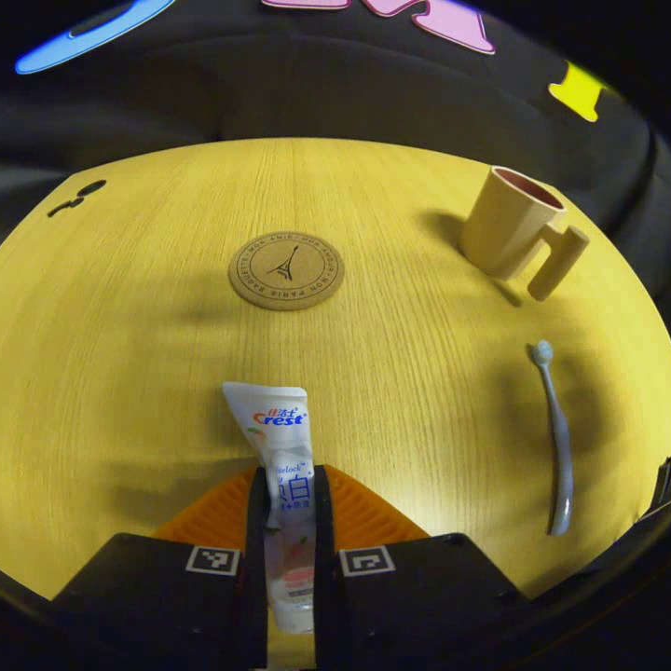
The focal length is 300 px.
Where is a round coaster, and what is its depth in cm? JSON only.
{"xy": [286, 267], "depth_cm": 23.4}
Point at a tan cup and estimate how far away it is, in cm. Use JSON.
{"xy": [518, 211], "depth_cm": 16.4}
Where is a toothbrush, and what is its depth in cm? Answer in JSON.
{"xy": [542, 352], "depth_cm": 18.4}
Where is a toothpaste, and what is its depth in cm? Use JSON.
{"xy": [269, 408], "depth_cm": 13.6}
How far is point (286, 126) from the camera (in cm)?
38.1
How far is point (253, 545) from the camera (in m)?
0.074
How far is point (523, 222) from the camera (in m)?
0.167
